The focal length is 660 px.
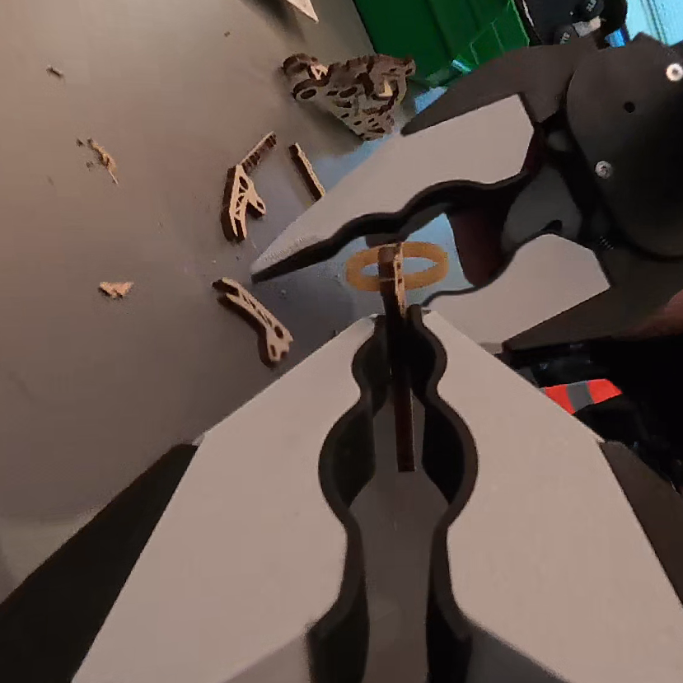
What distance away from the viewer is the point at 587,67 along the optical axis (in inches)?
8.44

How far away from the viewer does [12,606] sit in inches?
2.89

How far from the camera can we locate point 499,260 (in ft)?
0.834

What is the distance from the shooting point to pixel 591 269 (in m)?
0.205

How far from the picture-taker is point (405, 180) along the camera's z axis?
209 mm

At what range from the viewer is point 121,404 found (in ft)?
0.506

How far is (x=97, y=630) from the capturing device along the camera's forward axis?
0.229ft
